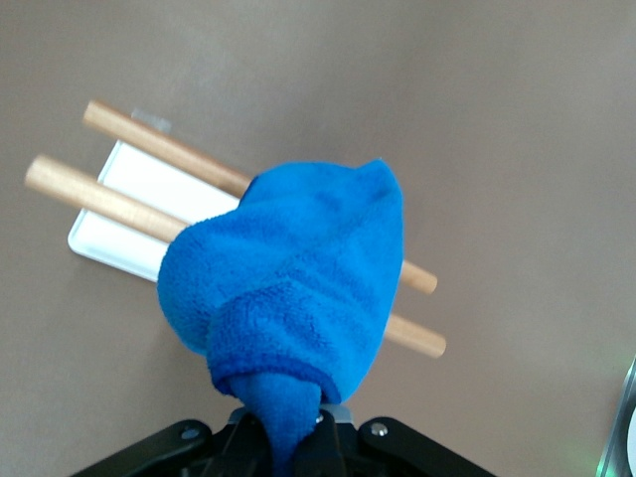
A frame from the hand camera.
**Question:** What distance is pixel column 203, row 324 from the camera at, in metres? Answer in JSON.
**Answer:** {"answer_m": 0.128}

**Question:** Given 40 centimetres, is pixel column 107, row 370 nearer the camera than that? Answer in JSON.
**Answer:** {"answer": true}

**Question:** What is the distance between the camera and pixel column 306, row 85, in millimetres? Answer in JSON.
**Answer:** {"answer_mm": 351}

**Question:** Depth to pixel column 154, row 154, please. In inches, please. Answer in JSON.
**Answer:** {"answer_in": 8.1}

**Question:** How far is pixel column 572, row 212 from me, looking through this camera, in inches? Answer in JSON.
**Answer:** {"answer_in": 18.7}

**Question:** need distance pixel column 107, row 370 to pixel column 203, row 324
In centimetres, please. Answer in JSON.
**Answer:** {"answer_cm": 21.1}

